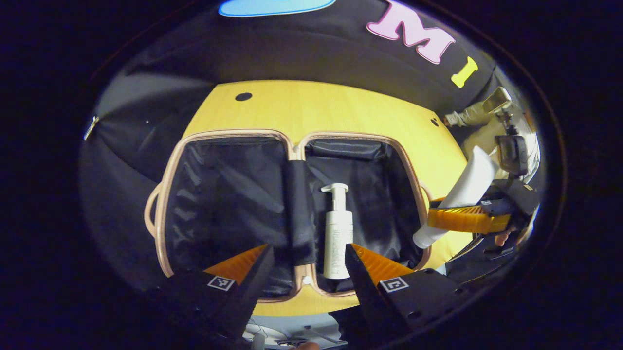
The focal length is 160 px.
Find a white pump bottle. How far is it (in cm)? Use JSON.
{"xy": [337, 238], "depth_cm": 21.6}
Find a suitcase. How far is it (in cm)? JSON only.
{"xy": [233, 132], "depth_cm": 24.5}
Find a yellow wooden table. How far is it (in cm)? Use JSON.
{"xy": [316, 107], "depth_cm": 42.2}
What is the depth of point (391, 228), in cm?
26.2
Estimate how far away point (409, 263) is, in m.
0.207
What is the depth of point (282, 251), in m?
0.200
